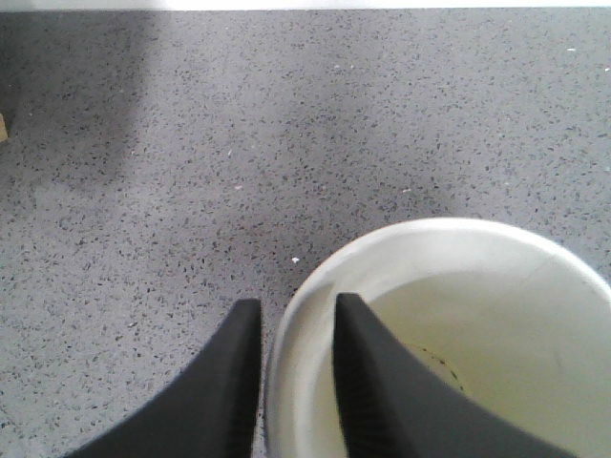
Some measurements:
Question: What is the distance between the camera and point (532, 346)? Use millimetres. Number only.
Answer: 143

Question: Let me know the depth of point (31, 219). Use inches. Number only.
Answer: 11.4

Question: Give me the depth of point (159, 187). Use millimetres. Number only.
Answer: 291

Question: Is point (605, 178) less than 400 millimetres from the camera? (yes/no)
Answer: Yes

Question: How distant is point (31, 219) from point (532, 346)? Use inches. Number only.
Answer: 10.8

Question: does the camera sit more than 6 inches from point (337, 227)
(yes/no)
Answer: Yes

